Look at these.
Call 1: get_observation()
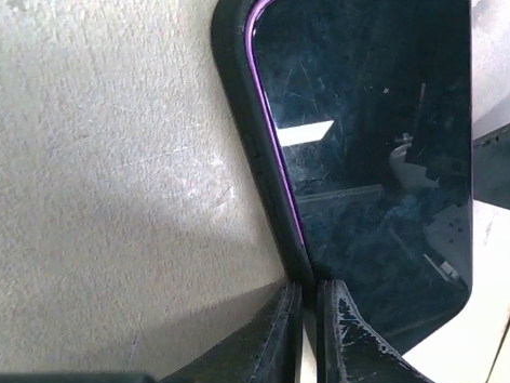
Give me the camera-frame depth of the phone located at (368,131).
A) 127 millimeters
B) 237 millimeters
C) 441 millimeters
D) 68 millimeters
A
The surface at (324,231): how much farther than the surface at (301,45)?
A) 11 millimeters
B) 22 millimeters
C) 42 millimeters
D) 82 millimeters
B
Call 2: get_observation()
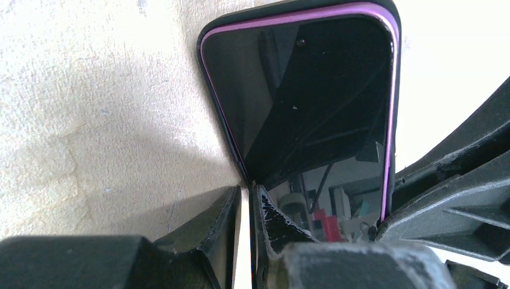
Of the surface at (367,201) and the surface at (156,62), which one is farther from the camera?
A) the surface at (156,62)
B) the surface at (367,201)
B
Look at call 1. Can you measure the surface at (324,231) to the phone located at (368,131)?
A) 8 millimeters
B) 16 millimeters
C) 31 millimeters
C
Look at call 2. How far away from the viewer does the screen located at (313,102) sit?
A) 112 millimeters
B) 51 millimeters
A
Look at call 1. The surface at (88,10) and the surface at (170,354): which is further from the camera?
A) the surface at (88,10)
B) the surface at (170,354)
B
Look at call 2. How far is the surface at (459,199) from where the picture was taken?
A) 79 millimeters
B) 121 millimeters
B
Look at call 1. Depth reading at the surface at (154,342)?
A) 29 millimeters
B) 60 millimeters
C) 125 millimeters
C
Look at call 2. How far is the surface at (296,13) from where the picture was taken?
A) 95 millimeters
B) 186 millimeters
A
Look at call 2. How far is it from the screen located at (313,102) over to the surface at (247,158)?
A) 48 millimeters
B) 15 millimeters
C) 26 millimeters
A
